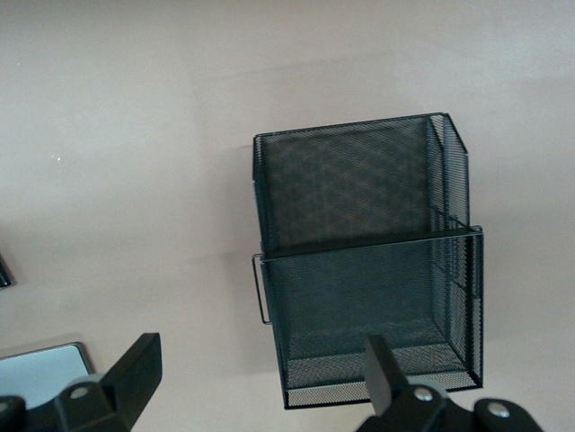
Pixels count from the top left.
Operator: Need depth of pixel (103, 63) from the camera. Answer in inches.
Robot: 18.9
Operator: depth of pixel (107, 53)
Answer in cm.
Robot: 47.7
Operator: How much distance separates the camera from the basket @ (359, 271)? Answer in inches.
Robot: 21.3
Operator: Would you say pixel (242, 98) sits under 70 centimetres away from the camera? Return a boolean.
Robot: True
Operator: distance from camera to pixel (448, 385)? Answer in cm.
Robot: 43.0
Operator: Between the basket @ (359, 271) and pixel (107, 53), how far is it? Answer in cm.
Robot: 48.2
